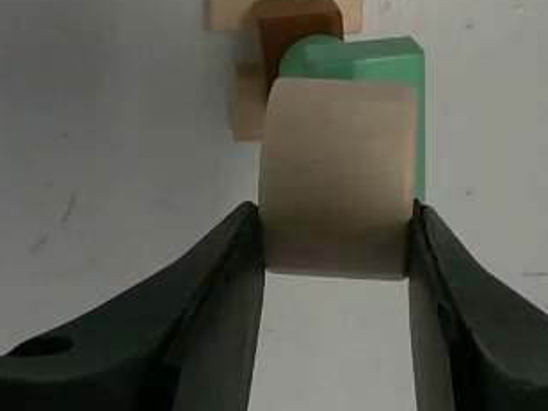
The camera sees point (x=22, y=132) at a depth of 30.1 centimeters.
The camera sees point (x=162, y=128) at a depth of 30.3 centimeters.
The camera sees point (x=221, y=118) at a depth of 30.2 centimeters.
